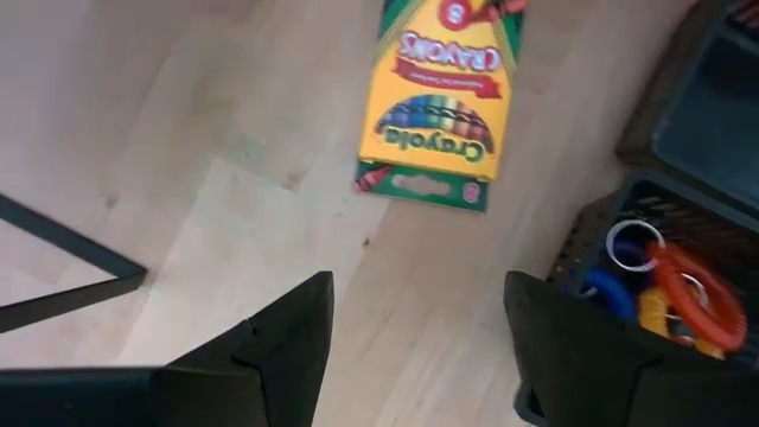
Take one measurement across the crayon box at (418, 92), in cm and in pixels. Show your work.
Actual size ≈ 7.1 cm
Edge pixels: (369, 84), (509, 107)
Size in pixels = sqrt((509 - 369)^2 + (107 - 84)^2) = 142 px
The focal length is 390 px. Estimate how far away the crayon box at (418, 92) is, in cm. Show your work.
Distance from the camera = focal length * actual size / size in pixels = 390 * 7.1 / 142 = 19.5 cm
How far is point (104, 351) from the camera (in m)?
0.204
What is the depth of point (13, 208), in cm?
20.0
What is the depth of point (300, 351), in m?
0.077
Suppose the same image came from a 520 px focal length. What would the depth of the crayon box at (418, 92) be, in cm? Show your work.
Distance from the camera = focal length * actual size / size in pixels = 520 * 7.1 / 142 = 26.0 cm
